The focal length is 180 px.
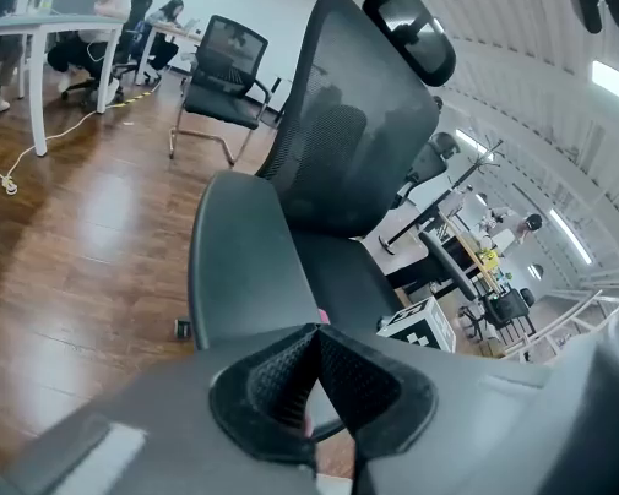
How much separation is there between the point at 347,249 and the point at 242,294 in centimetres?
49.5

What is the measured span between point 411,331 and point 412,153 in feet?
1.731

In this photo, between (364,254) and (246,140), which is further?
(246,140)

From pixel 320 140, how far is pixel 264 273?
0.342m

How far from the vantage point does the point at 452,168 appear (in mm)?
3213

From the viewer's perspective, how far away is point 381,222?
2457 millimetres

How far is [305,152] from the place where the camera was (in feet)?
1.183

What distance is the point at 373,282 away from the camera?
1.713ft

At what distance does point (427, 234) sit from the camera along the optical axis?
49.6 cm

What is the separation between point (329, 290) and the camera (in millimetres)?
420

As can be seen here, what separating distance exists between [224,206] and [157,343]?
2.295 feet

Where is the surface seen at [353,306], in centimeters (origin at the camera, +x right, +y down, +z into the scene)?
(10.4, 14.2, 42.3)

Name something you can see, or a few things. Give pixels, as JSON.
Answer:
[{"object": "people", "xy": [104, 9]}]

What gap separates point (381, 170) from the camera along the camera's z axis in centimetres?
47.1

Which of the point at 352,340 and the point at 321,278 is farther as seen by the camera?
the point at 321,278

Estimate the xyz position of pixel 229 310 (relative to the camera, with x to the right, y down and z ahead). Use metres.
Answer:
(-0.045, 0.036, 0.097)

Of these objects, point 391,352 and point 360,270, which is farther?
point 360,270

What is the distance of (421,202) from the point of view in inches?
139.27
